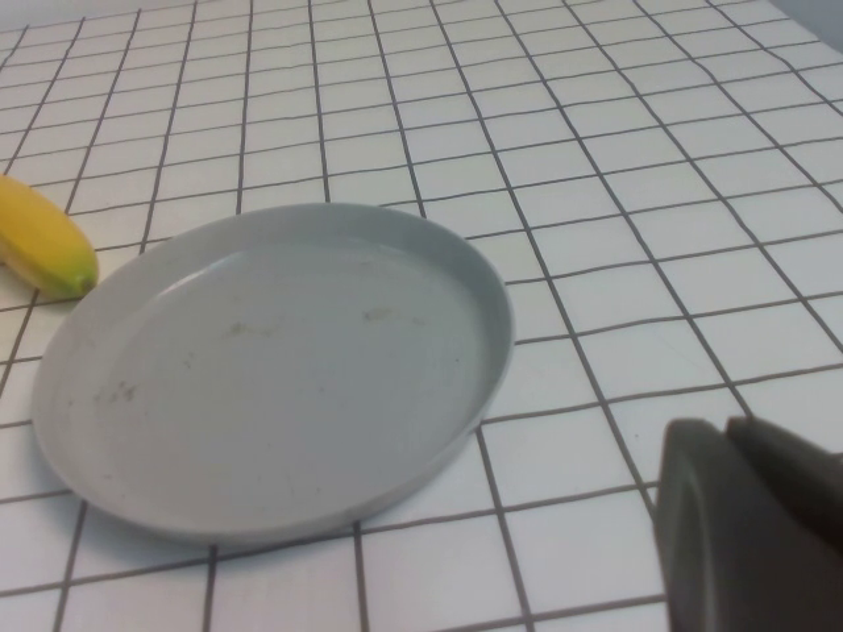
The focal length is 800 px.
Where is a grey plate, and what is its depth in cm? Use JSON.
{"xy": [265, 370], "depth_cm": 33.8}
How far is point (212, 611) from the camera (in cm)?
26.0
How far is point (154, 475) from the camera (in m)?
0.301
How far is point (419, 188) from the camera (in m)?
0.442
